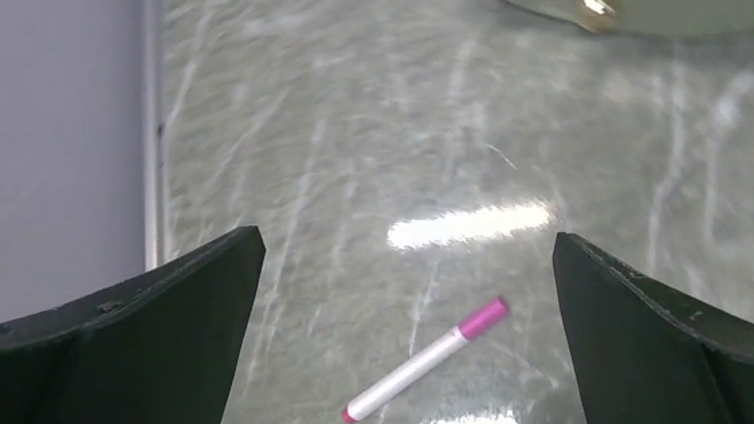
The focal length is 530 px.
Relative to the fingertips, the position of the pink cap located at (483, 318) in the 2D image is lower.
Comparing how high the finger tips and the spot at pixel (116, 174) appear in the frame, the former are lower.
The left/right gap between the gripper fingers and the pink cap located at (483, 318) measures 39 mm right.
